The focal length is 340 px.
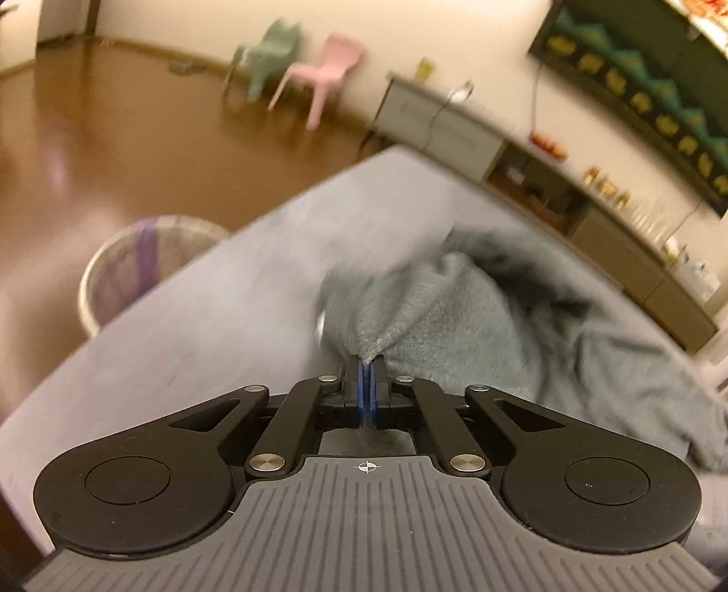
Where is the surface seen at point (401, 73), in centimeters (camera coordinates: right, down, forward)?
(20.3, -133.1, 181.0)

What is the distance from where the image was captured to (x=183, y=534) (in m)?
0.041

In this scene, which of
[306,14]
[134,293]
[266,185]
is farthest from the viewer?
[306,14]

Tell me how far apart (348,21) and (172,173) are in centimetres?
156.1

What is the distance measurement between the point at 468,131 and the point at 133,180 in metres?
1.542

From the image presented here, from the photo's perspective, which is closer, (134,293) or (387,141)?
(134,293)

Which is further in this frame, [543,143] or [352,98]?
[352,98]

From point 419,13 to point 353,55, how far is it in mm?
526

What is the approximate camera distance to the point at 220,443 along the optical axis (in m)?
0.065

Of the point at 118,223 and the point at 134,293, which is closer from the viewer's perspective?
the point at 134,293

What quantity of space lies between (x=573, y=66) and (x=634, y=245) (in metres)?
0.956

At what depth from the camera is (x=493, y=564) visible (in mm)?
38

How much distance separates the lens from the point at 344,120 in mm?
2118

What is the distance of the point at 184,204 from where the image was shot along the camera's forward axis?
43.15 inches

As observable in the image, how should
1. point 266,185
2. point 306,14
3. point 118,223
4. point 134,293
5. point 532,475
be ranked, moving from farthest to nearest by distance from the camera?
point 306,14 → point 266,185 → point 118,223 → point 134,293 → point 532,475

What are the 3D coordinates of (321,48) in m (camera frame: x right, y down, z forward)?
(-0.333, -1.666, 1.938)

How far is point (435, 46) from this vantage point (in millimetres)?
1612

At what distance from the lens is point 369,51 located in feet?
5.934

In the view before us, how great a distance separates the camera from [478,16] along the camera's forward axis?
138.5 cm

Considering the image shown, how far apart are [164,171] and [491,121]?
4.989ft

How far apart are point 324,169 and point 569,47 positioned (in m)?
1.445

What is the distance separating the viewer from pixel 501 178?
160.9 centimetres

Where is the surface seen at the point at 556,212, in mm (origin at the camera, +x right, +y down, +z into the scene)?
(996, -391, 1574)
